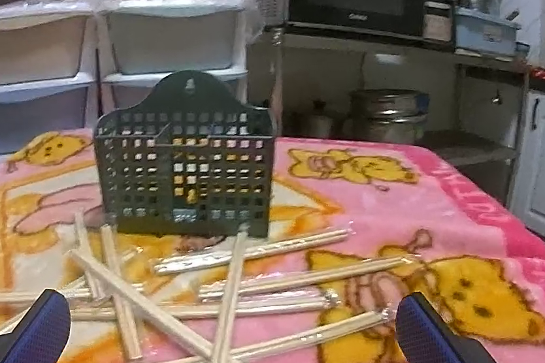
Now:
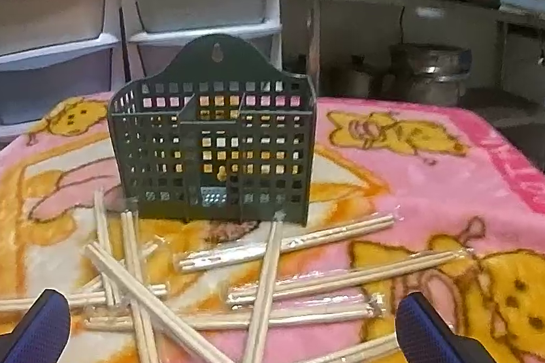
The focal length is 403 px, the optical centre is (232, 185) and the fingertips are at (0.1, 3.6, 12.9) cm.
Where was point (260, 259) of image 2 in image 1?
[226, 264]
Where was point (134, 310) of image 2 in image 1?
[116, 301]
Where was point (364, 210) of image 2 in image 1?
[320, 226]
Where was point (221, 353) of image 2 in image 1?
[196, 334]
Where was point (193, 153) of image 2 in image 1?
[166, 175]
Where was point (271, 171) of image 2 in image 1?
[236, 191]
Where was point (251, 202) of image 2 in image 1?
[219, 218]
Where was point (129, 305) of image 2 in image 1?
[111, 297]
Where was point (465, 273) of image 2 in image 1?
[413, 273]
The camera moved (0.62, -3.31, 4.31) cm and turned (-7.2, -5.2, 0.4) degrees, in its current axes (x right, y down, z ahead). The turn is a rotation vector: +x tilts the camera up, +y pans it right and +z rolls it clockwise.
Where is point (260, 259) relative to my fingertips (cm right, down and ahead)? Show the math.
In image 1: (226, 264)
Lens distortion: small
Corrected for the turn = (226, 264) rotated by (7.2, 5.2, -0.4) degrees = (263, 212)
Shift in y = 212 - 259 = -47 px
Pixels from centre = 212 - 185 = 27 px
Depth = (focal length * move down - pixels from centre * move ahead) / shift = (403 * (-3.31) - 27 * 4.31) / (-47) = (-1333.93 - 116.37) / (-47) = -1450.3 / (-47) = 30.9 cm
Right of the camera = (x - centre x) * depth / focal length = (260 - 232) * 30.9 / 403 = 2.1 cm
Down from the camera = (y - centre y) * depth / focal length = (259 - 185) * 30.9 / 403 = 5.7 cm
From the fingertips = (right, down, depth) - fingertips = (2.1, 5.7, 30.9) - (0.1, 3.6, 12.9) = (2.0, 2.1, 18.0) cm
Between the fingers? no
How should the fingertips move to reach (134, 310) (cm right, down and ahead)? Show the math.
In image 1: (116, 301)
Lens distortion: small
Corrected for the turn = (116, 301) rotated by (7.2, 5.2, -0.4) degrees = (158, 247)
Shift in y = 247 - 310 = -63 px
Pixels from centre = 247 - 185 = 62 px
Depth = (focal length * move down - pixels from centre * move ahead) / shift = (403 * (-3.31) - 62 * 4.31) / (-63) = (-1333.93 - 267.22) / (-63) = -1601.15 / (-63) = 25.4 cm
Right of the camera: about -6.6 cm
Down from the camera: about 8.3 cm
From the fingertips = (right, down, depth) - fingertips = (-6.6, 8.3, 25.4) - (0.1, 3.6, 12.9) = (-6.7, 4.7, 12.5) cm
Between the fingers? no
